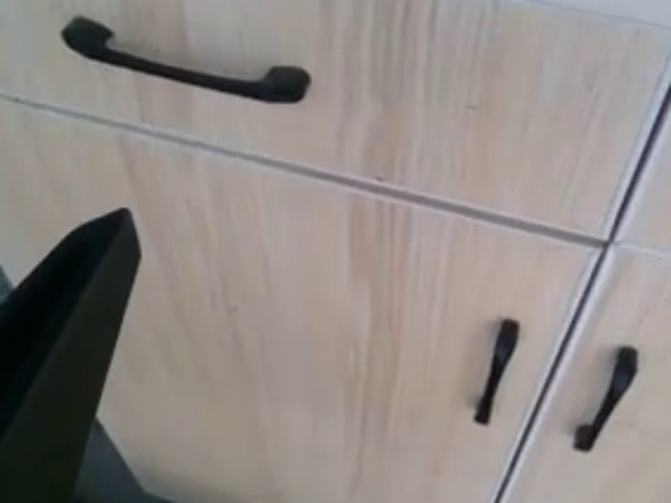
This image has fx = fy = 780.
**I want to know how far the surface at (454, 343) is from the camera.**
It's roughly 514 mm from the lens.

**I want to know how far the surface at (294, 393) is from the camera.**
It's roughly 659 mm from the lens.

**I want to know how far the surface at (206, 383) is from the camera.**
It's roughly 707 mm from the lens.

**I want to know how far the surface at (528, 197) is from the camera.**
It's roughly 387 mm from the lens.

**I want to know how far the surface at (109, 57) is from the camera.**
It's roughly 388 mm from the lens.

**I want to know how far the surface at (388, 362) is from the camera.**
It's roughly 564 mm from the lens.

